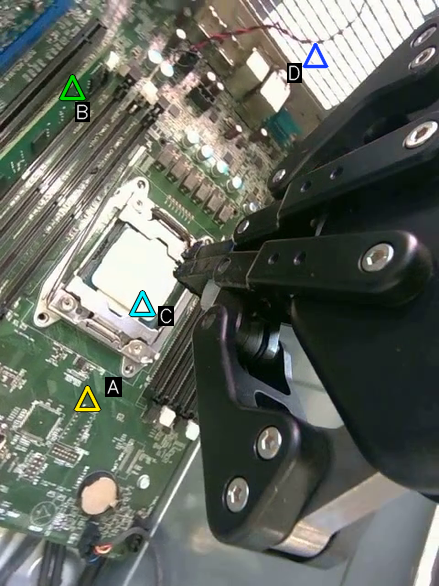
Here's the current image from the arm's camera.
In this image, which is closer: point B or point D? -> point B
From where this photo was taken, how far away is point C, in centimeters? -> around 20.8 cm
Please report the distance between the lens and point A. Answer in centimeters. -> around 20.0 cm
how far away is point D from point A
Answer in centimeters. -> around 24.3 cm
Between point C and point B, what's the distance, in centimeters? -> around 11.6 cm
